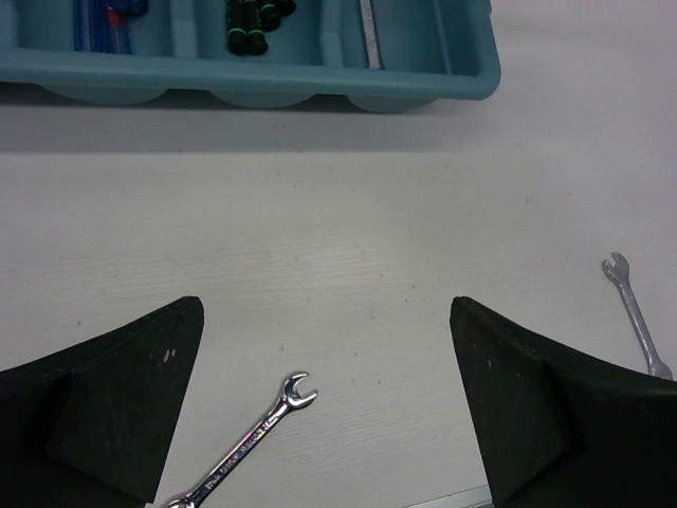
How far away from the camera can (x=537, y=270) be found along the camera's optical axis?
1.416ft

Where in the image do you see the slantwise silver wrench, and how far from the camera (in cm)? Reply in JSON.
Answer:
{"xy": [245, 445], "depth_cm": 32.1}

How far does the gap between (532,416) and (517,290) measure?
361 mm

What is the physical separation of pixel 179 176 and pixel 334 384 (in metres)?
0.220

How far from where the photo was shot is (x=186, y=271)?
0.335 meters

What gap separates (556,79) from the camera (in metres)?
0.496

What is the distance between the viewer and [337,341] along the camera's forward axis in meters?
0.359

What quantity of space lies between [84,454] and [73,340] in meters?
0.267

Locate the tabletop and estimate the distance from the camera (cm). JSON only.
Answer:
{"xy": [349, 243], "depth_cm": 37.9}

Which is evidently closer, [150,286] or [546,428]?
[546,428]

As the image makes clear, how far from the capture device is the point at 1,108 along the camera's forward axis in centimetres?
32.0

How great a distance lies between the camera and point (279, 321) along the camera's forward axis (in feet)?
1.143

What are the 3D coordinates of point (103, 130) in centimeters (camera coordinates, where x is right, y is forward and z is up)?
(-19.6, 33.7, 10.6)

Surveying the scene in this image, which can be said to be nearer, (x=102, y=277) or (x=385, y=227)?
(x=102, y=277)

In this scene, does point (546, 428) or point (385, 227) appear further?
point (385, 227)

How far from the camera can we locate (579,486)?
0.240ft

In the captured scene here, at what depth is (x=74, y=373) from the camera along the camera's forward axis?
0.080 m

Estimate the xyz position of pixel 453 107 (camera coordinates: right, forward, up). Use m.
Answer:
(0.121, 0.442, 0.164)

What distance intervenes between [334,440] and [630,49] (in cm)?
62.1
